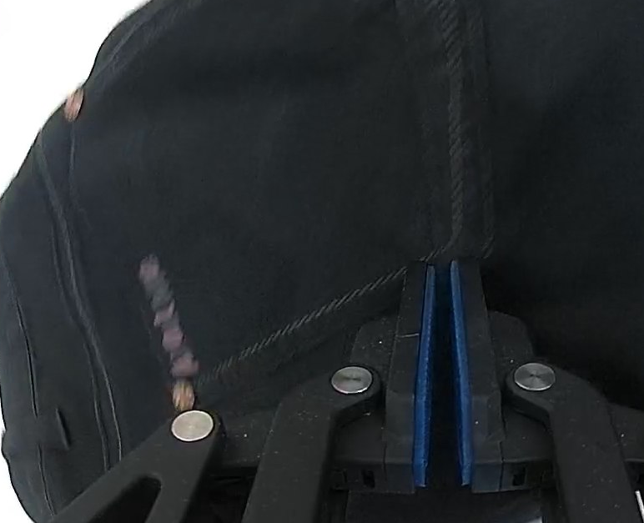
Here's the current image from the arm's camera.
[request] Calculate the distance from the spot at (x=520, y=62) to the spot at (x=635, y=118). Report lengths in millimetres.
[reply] 38
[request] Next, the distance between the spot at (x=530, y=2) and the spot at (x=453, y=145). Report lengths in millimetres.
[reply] 51
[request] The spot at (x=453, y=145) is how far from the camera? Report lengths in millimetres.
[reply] 146
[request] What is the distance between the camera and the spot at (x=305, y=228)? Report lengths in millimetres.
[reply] 170
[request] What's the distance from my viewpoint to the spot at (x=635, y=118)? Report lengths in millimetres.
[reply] 118
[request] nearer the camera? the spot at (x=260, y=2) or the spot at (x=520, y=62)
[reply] spot at (x=520, y=62)
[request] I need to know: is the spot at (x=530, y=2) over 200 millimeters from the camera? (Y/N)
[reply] N
